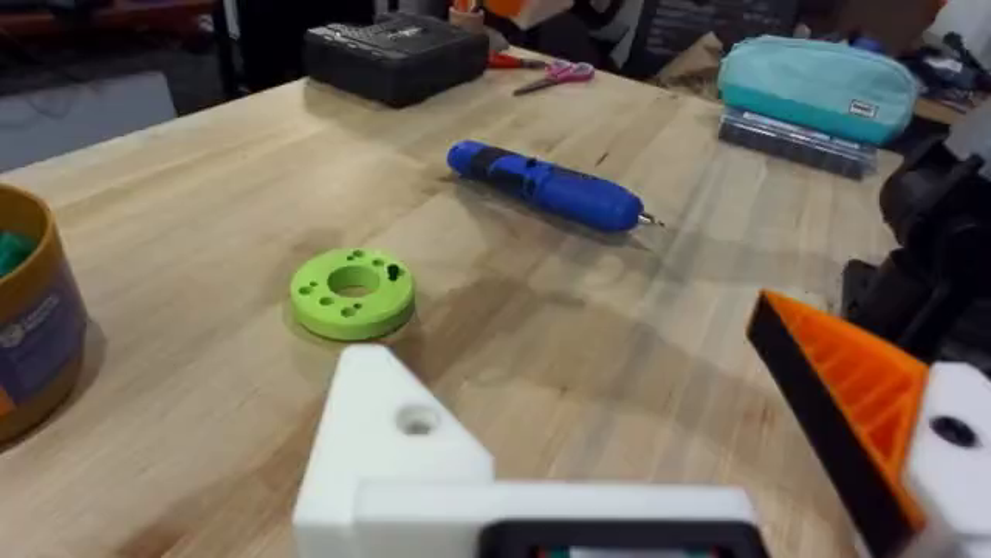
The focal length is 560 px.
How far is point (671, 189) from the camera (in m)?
0.637
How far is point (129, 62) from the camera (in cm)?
135.8
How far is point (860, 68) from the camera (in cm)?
71.9
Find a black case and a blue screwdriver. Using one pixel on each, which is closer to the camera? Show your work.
Black case: at (395, 55), depth ~ 70.4 cm
Blue screwdriver: at (542, 179), depth ~ 54.0 cm
Comparison: 54.0 < 70.4
Answer: blue screwdriver
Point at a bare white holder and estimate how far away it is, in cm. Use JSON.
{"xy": [400, 451], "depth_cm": 12.2}
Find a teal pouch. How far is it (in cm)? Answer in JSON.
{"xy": [805, 84], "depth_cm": 73.7}
